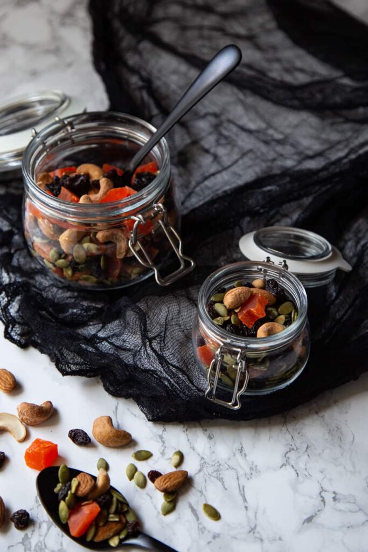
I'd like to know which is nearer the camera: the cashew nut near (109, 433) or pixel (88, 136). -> cashew nut near (109, 433)
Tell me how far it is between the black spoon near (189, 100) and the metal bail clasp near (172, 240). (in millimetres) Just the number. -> 101
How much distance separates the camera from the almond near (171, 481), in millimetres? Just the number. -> 646
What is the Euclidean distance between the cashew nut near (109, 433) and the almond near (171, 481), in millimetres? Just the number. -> 53
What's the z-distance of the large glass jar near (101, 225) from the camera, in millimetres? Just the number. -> 706
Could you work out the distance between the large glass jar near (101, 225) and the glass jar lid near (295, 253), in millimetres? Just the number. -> 156
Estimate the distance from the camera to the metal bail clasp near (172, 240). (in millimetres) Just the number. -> 731
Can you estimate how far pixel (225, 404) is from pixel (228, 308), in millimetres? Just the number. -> 65
